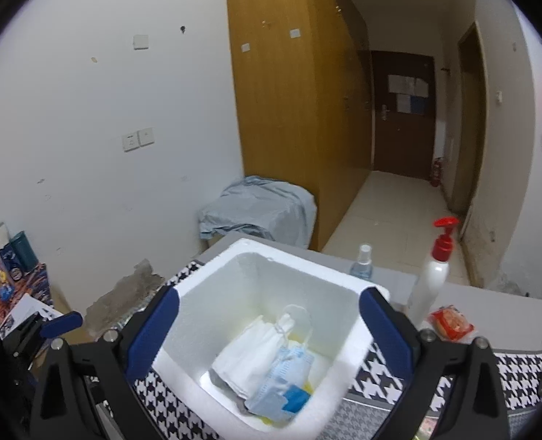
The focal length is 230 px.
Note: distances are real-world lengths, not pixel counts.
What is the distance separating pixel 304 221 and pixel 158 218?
847 millimetres

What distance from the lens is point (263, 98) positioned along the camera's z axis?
1.280 m

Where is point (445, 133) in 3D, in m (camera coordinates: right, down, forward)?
(2.656, -1.324, 2.437)

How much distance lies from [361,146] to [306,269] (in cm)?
260.6

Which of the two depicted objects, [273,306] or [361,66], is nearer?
[273,306]

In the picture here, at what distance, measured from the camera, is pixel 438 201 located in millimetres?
2307

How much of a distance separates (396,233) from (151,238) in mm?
1953

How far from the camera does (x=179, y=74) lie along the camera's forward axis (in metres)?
0.968

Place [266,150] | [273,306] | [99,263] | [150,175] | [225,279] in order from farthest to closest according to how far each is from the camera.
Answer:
[266,150] → [150,175] → [99,263] → [273,306] → [225,279]

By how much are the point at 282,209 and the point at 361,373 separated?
103.4 centimetres

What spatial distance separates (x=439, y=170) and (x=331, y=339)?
141.00 inches

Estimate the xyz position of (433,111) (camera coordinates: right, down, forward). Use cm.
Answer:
(247.1, -166.4, 243.7)

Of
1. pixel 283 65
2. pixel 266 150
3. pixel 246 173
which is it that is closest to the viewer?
pixel 283 65

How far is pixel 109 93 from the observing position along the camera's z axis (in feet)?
2.251

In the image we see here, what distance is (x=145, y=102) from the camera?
86.7 cm

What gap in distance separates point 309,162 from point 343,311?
1.232m

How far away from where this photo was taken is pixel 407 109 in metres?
2.676

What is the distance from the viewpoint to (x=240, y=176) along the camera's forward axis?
163.1cm

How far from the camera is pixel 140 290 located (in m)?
1.048

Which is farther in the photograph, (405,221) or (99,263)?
(405,221)

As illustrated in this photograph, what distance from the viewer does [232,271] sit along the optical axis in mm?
242

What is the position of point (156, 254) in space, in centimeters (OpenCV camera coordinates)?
(-64.0, 18.9, 112.2)
